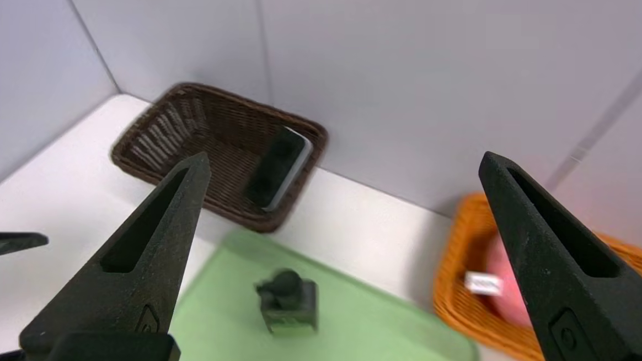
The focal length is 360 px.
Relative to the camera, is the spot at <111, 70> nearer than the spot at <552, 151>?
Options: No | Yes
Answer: No
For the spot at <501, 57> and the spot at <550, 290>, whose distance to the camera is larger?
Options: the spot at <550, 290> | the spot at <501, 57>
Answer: the spot at <501, 57>
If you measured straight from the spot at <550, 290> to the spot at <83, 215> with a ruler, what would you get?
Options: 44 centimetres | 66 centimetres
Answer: 66 centimetres
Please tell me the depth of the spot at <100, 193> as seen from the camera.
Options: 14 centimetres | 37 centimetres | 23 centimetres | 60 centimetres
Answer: 60 centimetres
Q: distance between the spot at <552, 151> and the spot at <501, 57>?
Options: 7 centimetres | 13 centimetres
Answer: 13 centimetres
